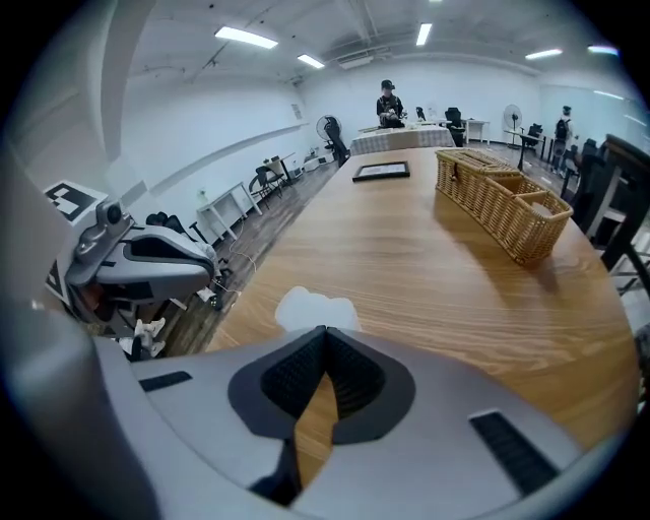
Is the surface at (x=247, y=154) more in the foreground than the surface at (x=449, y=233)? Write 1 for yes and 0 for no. 0
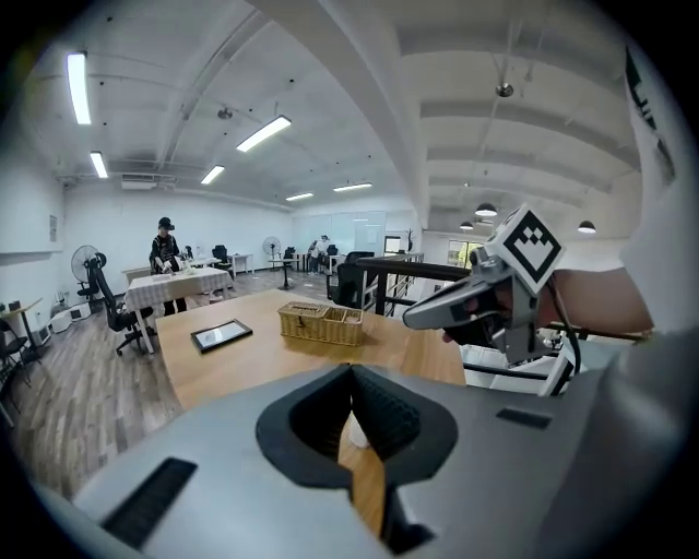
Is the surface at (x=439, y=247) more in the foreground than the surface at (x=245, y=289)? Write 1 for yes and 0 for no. 0
